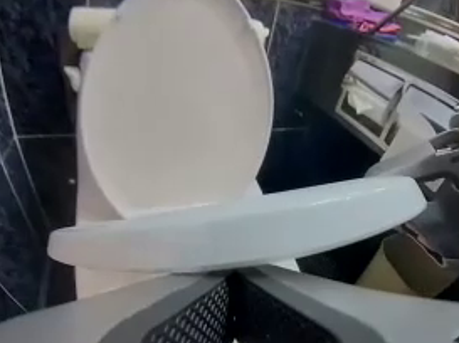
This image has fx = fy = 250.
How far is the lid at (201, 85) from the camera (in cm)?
44.5
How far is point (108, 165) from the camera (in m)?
0.43
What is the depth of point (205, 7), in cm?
40.4
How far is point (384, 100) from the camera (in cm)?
49.0
